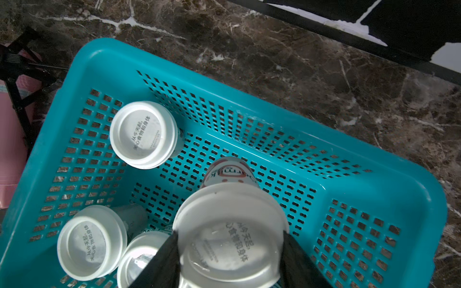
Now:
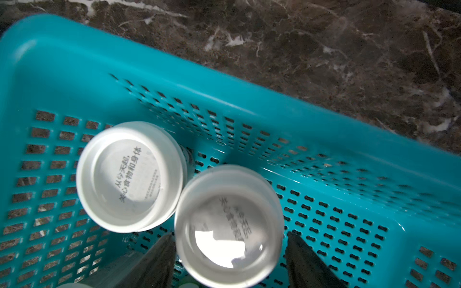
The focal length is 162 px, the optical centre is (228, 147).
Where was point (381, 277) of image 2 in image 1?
[311, 224]
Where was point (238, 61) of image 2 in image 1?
[219, 71]
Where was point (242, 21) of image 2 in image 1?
[223, 45]
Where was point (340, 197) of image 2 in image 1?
[285, 167]
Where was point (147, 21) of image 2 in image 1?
[157, 40]
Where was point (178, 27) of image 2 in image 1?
[179, 45]
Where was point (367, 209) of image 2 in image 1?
[302, 176]
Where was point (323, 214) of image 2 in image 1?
[272, 179]
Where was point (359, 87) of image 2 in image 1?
[299, 93]
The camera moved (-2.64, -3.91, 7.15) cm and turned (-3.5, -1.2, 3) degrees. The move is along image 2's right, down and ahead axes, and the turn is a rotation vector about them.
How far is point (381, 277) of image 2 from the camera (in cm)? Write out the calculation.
Same point in image 1: (311, 224)
Lens distortion: small, but non-square pixels can throw off triangulation
Estimated depth ≈ 16.1 cm
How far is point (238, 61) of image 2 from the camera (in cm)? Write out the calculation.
Same point in image 1: (219, 71)
Lens distortion: small, but non-square pixels can throw off triangulation
Estimated depth ≈ 17.9 cm
